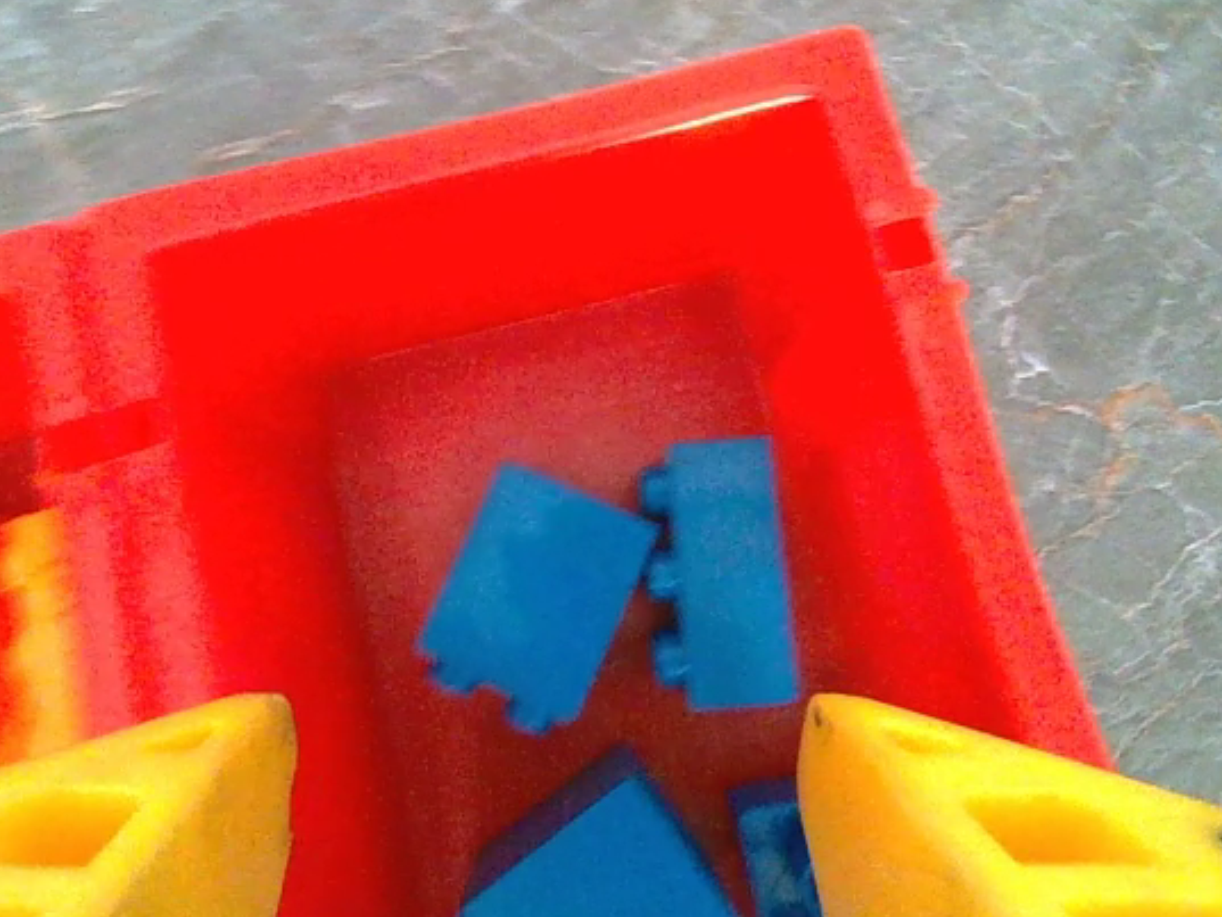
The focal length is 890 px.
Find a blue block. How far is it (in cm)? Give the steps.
Location: (524, 617)
Edge pixels: (493, 688), (582, 493)
Size in the image = √((582 - 493)² + (688 - 493)²) = 214 px
Real size ≈ 3.9 cm
Depth = focal length × real size / size in the image = 890 × 3.9 / 214 = 16.2 cm
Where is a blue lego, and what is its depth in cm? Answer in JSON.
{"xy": [599, 872], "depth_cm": 15.3}
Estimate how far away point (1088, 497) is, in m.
0.19
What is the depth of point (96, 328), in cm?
12.7
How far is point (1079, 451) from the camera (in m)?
0.20
